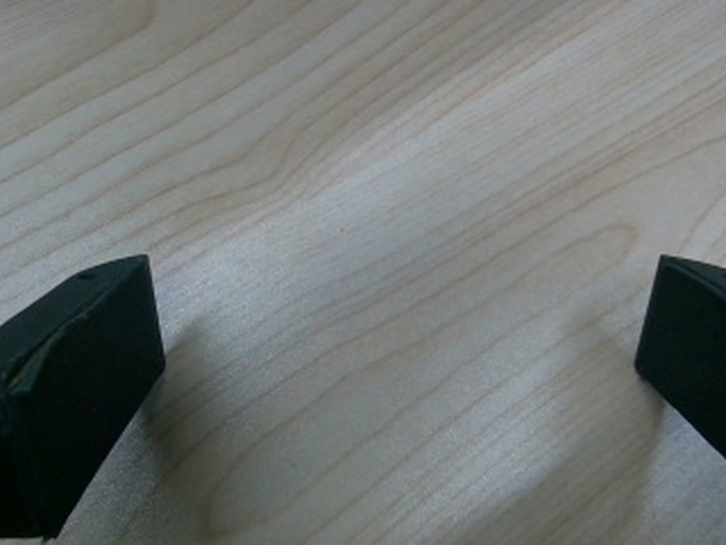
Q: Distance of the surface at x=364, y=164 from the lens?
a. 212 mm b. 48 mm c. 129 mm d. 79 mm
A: c. 129 mm
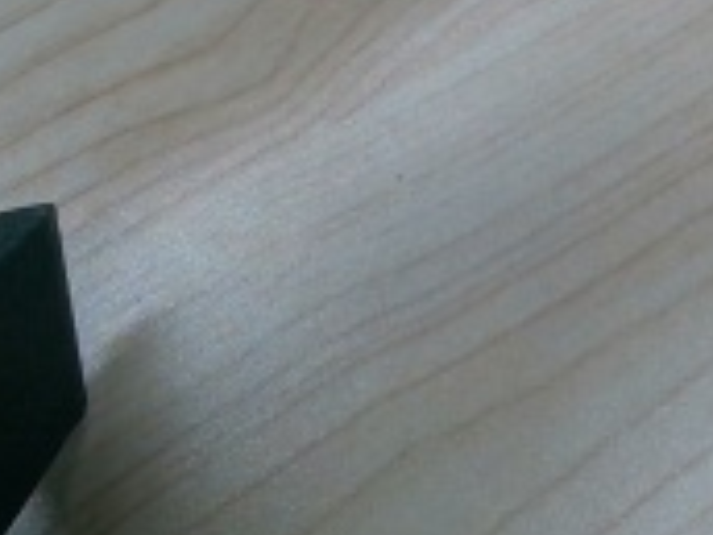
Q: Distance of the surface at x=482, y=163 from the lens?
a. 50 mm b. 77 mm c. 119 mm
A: c. 119 mm
